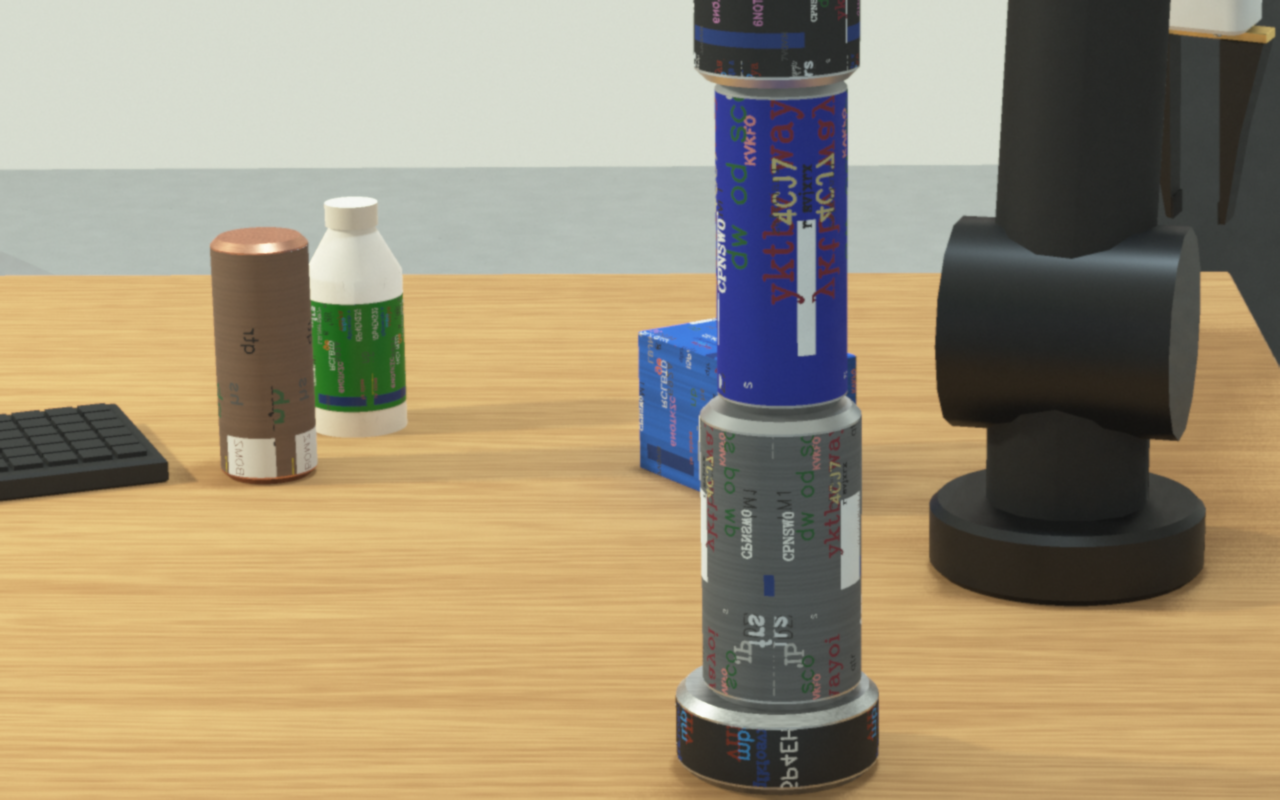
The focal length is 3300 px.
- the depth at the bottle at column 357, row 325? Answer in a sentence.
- The range from the camera to the bottle at column 357, row 325 is 1.87 m.
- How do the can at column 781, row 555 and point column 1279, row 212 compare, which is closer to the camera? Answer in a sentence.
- Of the two, the can at column 781, row 555 and point column 1279, row 212, the one nearest the camera is the can at column 781, row 555.
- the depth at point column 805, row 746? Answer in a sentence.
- From where the picture was taken, point column 805, row 746 is about 1.34 m away.
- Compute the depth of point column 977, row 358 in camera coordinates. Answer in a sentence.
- The distance between the lens and point column 977, row 358 is 1.57 m.
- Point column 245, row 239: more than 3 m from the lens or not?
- no
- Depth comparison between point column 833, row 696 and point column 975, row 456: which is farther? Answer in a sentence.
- From the camera's viewpoint, the farther of point column 833, row 696 and point column 975, row 456 is point column 975, row 456.
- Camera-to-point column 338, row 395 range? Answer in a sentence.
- From the viewpoint of this photo, point column 338, row 395 is 1.88 m away.
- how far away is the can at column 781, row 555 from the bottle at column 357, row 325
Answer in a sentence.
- A string stretched from the bottle at column 357, row 325 to the can at column 781, row 555 would measure 0.60 m.
